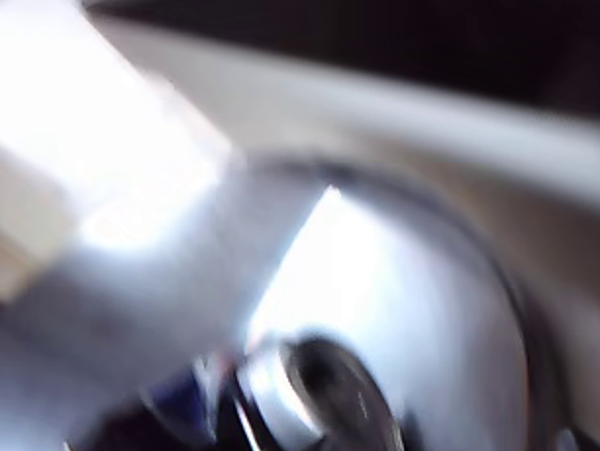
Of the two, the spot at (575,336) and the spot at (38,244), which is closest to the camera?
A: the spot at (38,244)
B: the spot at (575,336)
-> B
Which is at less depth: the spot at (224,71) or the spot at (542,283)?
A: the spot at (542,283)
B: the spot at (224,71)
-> A
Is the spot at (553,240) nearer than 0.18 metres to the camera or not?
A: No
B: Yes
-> A
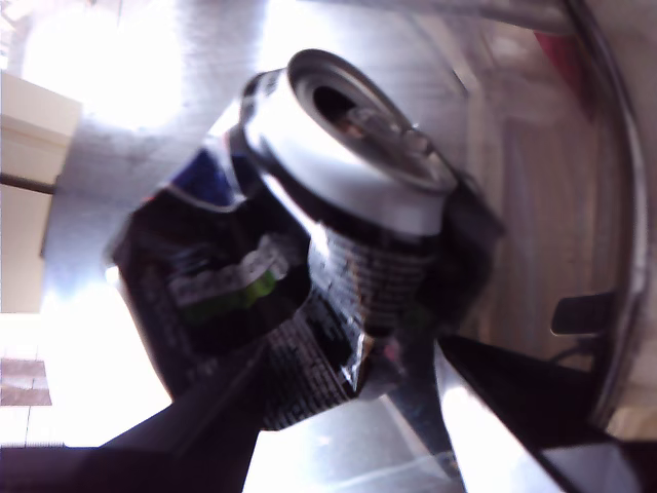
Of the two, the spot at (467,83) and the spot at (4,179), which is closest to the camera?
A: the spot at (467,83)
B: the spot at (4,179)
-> A
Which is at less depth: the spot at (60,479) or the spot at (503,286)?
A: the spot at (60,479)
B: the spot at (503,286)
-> A
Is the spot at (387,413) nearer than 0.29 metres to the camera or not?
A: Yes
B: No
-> A
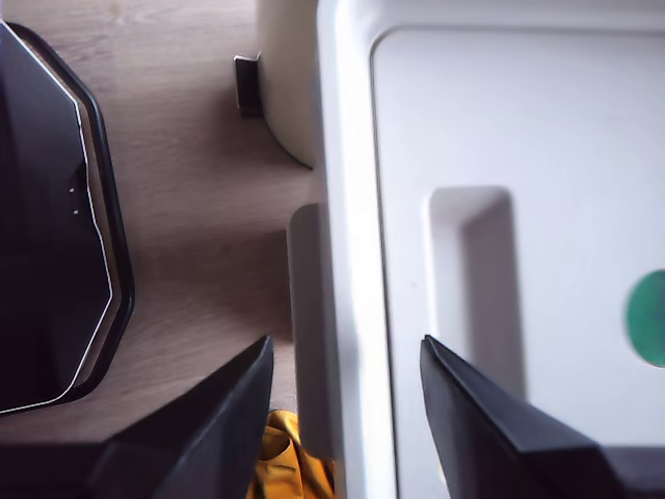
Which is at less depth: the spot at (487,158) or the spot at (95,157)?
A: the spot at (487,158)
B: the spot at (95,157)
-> A
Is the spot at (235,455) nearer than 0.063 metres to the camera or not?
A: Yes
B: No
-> B
